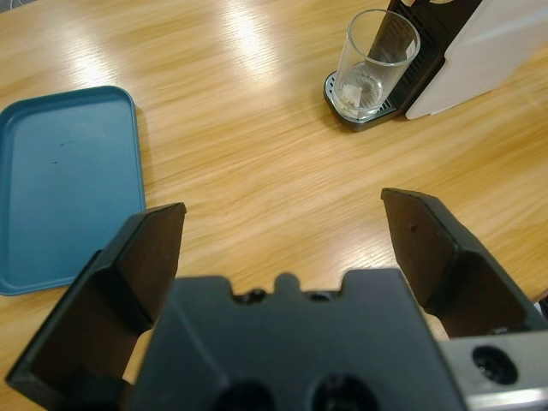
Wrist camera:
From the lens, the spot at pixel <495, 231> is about 12 inches away.
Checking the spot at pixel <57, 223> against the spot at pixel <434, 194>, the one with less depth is the spot at pixel <57, 223>.
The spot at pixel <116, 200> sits 11 inches from the camera.
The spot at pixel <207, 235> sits 11 inches from the camera.
